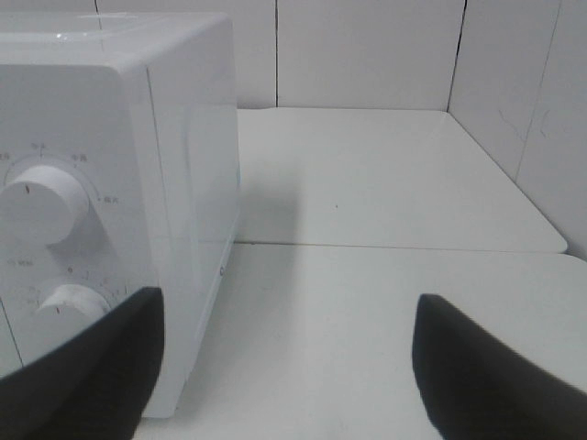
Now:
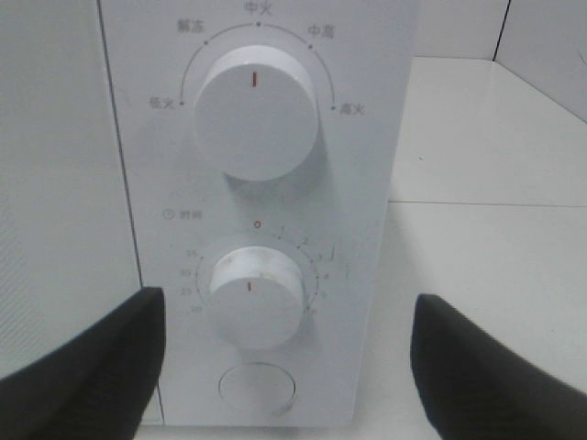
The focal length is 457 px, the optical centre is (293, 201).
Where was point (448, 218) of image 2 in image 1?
[331, 259]
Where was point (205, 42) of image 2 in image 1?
[13, 164]
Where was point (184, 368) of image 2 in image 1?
hidden
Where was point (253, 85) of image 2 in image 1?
[27, 193]
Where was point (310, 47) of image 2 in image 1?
[75, 166]
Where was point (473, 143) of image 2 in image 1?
[386, 192]
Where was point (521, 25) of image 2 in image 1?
[464, 80]
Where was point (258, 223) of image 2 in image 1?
[70, 269]
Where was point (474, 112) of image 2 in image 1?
[403, 163]
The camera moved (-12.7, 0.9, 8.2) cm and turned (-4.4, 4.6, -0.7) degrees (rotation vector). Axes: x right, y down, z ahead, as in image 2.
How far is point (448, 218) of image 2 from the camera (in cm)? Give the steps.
In image 1: (331, 259)
Lens distortion: small
Corrected for the turn = (331, 259) rotated by (4.4, -4.6, 0.7) degrees = (294, 224)
Disparity in x = 294 - 448 = -154 px
Pixels from centre = 294 - 293 = 1 px
Depth = (focal length * move right - pixels from centre * move ahead) / disparity = (457 * (-12.7) - 1 * 8.2) / (-154) = (-5803.9 - 8.2) / (-154) = -5812.1 / (-154) = 37.7 cm
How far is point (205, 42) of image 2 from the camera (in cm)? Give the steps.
In image 1: (13, 164)
Lens distortion: small
Corrected for the turn = (13, 164) rotated by (4.4, -4.6, 0.7) degrees = (-43, 121)
Disparity in x = -43 - 205 = -248 px
Pixels from centre = -43 - 293 = -336 px
Depth = (focal length * move right - pixels from centre * move ahead) / disparity = (457 * (-12.7) - (-336) * 8.2) / (-248) = (-5803.9 - (-2755.2)) / (-248) = -3048.7 / (-248) = 12.3 cm
